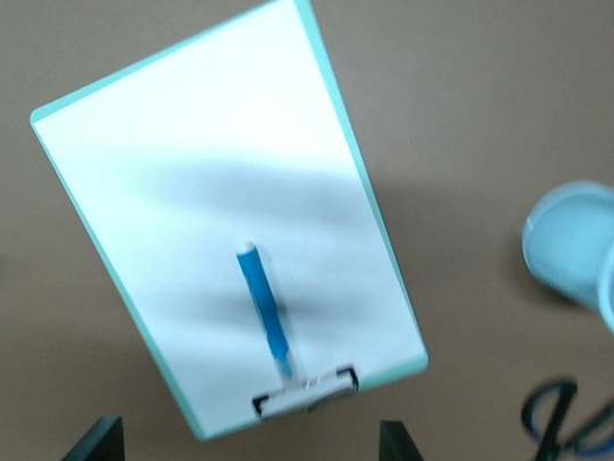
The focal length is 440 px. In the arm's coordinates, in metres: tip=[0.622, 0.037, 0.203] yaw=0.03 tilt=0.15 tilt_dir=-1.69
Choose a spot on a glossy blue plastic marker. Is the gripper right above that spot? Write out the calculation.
Glossy blue plastic marker: pixel (248, 256)
Spot straight below the gripper: (273, 280)
Offset right in the picture: about -0.019 m
Offset up in the picture: about 0.023 m
Picture right, in the arm's axes = (cos(yaw), sin(yaw)) = (cos(0.03), sin(0.03)) = (1.000, 0.030)
Picture up, in the arm's axes = (-sin(yaw), cos(yaw)) = (-0.030, 1.000)
Move = offset right * picture right + offset up * picture up = -0.019 * (1.000, 0.030) + 0.023 * (-0.030, 1.000) = (-0.020, 0.022) m
Target = tip + move = (0.622, 0.037) + (-0.020, 0.022) = (0.602, 0.059) m
Length of the move = sqrt((-0.020)^2 + 0.022^2) = 0.030 m
Lined up (within 0.02 m)? 0.030 >= 0.02, so no
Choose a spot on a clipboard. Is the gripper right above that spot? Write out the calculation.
Clipboard: pixel (215, 145)
Spot straight below the gripper: (273, 280)
Offset right in the picture: about -0.042 m
Offset up in the picture: about 0.106 m
Picture right, in the arm's axes = (cos(yaw), sin(yaw)) = (cos(0.03), sin(0.03)) = (1.000, 0.030)
Picture up, in the arm's axes = (-sin(yaw), cos(yaw)) = (-0.030, 1.000)
Move = offset right * picture right + offset up * picture up = -0.042 * (1.000, 0.030) + 0.106 * (-0.030, 1.000) = (-0.045, 0.105) m
Target = tip + move = (0.622, 0.037) + (-0.045, 0.105) = (0.577, 0.142) m
Length of the move = sqrt((-0.045)^2 + 0.105^2) = 0.114 m
Lined up (within 0.02 m)? 0.114 >= 0.02, so no
